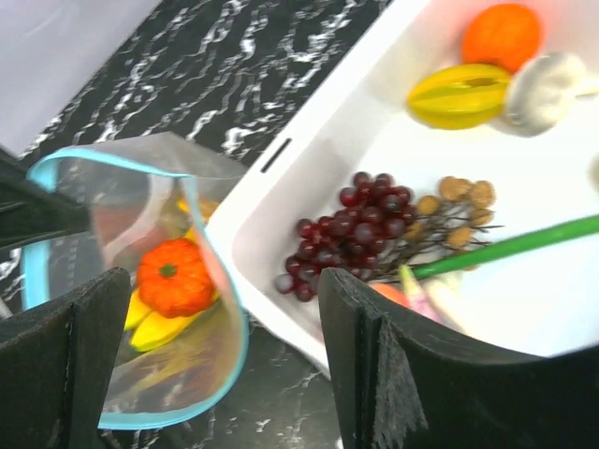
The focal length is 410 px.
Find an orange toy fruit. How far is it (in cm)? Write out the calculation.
Position in the image: (503, 37)
Edge pixels: (467, 28), (540, 43)
Apparent size = √((540 − 467)² + (43 − 28)²) = 75 px
Real size ≈ 7.0 cm
Depth = focal length × real size ÷ apparent size = 410 × 7.0 ÷ 75 = 38.3 cm
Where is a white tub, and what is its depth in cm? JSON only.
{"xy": [555, 295], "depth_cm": 37.6}
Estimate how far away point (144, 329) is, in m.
0.401
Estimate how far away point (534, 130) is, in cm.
40.8
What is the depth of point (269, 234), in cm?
37.4
